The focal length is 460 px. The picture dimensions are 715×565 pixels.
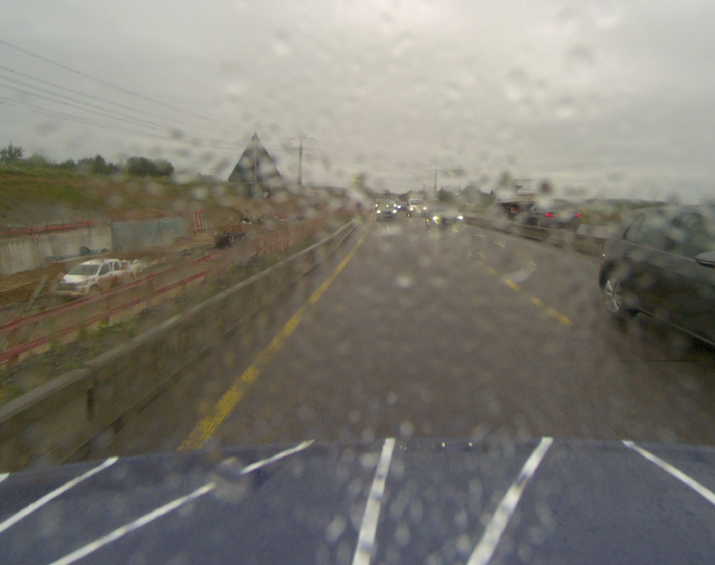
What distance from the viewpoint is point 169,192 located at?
249 ft

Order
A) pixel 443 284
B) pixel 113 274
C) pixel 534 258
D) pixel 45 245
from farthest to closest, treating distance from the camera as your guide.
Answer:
1. pixel 45 245
2. pixel 113 274
3. pixel 534 258
4. pixel 443 284

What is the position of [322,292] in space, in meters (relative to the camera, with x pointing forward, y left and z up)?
(8.93, 0.58, -0.16)

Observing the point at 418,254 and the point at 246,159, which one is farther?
the point at 418,254

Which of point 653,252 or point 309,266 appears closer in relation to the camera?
point 653,252

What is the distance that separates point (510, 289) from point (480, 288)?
0.57 m

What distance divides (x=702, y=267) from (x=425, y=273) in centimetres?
611

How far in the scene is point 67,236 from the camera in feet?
145

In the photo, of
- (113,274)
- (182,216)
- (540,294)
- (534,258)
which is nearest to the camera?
(540,294)

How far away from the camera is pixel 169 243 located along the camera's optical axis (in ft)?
180

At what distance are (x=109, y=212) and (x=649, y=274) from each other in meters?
59.5

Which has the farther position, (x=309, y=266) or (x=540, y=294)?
(x=309, y=266)

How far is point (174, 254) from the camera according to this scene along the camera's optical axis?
43.8 metres

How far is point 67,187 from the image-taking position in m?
53.6

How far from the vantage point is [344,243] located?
61.2 ft

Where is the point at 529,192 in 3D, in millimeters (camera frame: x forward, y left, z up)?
(33770, -13283, 6751)

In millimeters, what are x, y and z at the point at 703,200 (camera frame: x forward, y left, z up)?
(27070, -21893, 5017)

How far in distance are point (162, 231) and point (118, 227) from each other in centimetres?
876

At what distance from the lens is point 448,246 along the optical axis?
16.4 m

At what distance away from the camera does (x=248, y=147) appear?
379 inches

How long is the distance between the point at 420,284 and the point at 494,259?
414cm

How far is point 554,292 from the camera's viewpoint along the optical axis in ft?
27.4

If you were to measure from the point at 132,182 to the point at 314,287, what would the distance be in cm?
6980
